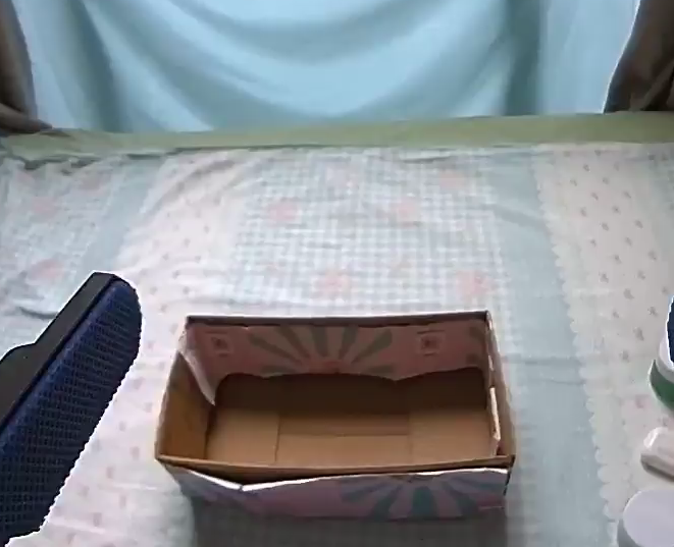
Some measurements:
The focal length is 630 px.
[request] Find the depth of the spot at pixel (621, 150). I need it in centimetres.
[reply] 91.5 cm
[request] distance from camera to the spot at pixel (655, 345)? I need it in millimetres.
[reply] 678 mm
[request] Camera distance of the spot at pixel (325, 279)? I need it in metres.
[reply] 0.836 m
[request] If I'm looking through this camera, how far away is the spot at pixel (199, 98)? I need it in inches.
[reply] 48.7 in
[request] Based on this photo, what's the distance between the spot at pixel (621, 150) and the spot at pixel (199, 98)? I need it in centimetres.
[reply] 82.4 cm
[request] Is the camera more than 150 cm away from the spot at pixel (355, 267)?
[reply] Nope
